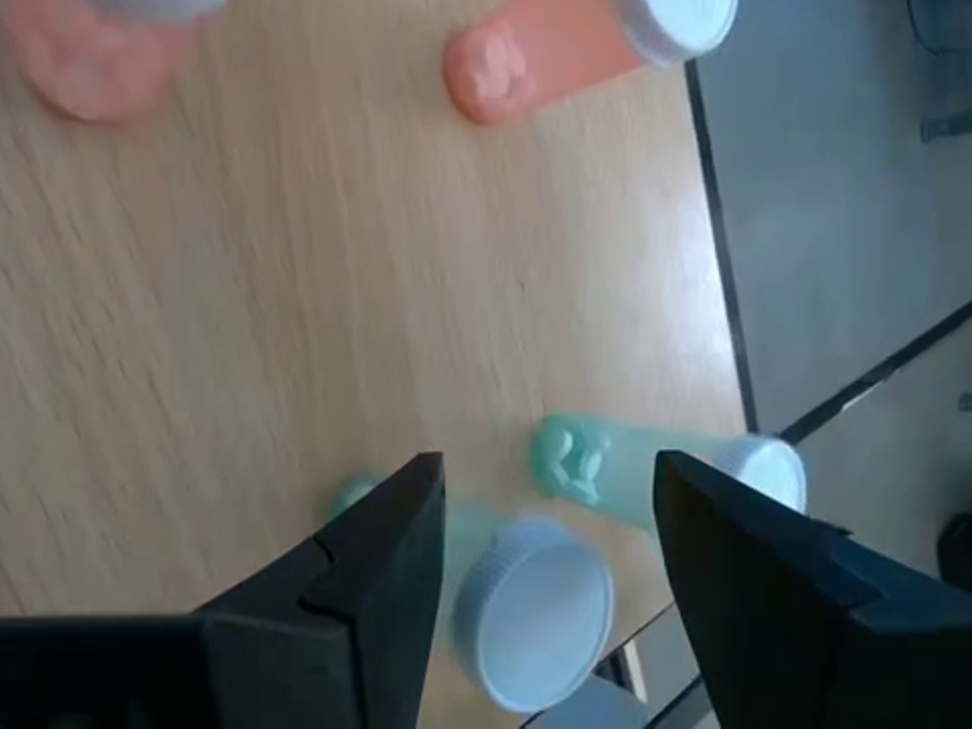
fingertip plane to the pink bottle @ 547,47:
4.7 cm
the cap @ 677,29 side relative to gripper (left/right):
right
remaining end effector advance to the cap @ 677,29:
2.2 cm
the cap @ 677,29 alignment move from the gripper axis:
right 1.8 cm / up 6.9 cm
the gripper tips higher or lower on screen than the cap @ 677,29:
lower
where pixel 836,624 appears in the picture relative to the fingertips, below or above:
below
